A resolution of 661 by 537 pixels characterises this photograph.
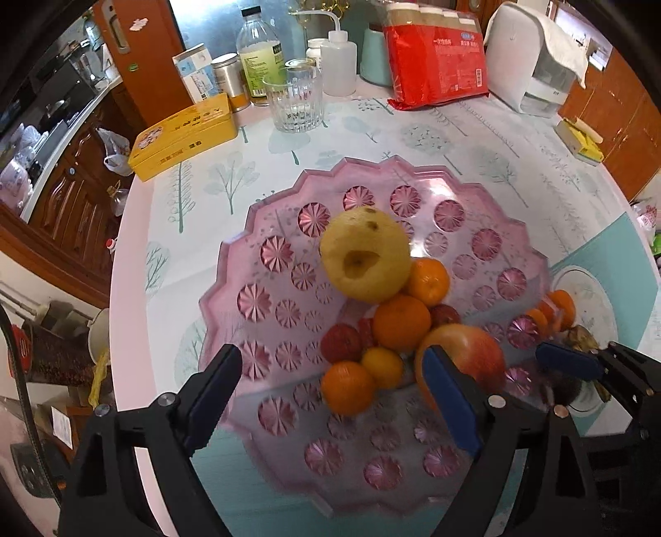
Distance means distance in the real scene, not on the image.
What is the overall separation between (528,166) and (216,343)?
0.50 meters

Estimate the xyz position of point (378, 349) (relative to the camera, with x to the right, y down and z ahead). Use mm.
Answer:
(37, 52, 183)

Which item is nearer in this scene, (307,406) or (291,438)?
(291,438)

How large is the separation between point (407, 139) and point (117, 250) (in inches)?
17.68

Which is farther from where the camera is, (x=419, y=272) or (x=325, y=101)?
(x=325, y=101)

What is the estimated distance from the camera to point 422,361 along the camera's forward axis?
11.1 cm

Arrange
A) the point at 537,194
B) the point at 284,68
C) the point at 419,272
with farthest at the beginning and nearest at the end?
1. the point at 284,68
2. the point at 537,194
3. the point at 419,272

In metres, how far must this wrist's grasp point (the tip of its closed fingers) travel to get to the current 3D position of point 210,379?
0.07

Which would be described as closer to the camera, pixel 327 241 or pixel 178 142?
pixel 327 241

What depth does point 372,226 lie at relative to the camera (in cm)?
16.8

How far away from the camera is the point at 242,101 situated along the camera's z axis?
1.171 feet

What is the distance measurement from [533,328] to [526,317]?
1.2 cm

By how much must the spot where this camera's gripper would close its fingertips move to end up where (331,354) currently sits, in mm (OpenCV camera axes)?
(2, 20, 52)

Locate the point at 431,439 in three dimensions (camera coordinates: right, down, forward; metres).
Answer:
(0.077, 0.119, 0.152)

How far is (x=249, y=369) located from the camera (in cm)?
16.3

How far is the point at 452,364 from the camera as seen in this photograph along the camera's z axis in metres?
0.09

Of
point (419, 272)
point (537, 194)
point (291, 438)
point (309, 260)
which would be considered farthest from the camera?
point (537, 194)

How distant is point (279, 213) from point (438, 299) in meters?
0.15

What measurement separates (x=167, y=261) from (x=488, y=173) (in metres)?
0.44

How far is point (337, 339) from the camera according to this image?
0.18 metres

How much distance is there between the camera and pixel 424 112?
34.8cm

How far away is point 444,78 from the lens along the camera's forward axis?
0.30 m

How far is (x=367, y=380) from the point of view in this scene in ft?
0.54

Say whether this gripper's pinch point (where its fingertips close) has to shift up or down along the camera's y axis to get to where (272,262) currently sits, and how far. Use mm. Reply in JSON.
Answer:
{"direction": "up", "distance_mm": 49}

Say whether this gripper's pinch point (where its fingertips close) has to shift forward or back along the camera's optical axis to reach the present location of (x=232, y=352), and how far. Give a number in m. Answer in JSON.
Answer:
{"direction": "back", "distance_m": 0.028}

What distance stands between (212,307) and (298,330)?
71mm

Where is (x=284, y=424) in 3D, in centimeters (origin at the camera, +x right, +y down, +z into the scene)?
(-3.1, 9.8, 15.1)
